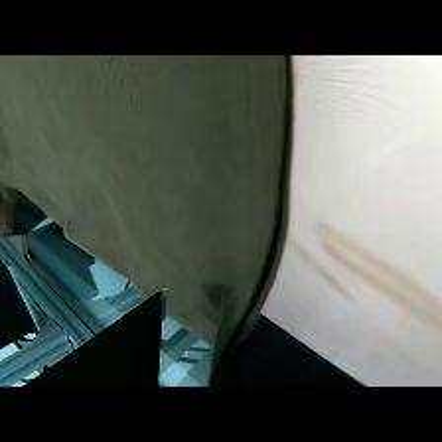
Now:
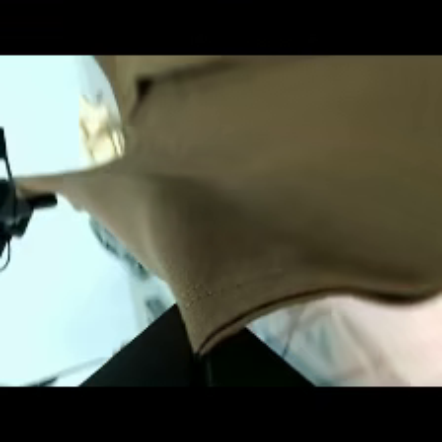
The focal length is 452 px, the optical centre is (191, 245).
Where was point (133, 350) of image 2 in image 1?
on the gripper
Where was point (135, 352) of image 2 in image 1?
on the gripper
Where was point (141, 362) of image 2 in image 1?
on the gripper
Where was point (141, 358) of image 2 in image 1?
on the gripper
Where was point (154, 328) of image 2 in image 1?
on the gripper
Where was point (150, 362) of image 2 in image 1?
on the gripper
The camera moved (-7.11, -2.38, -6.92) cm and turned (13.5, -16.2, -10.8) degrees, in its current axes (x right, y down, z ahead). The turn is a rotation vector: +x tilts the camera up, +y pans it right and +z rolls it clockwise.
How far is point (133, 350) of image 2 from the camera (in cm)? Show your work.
Match in image 1: it moves with the camera, so can't triangulate
Depth by eye ≈ 13.9 cm
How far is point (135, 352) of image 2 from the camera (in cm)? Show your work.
Match in image 1: it moves with the camera, so can't triangulate
Depth by eye ≈ 13.7 cm
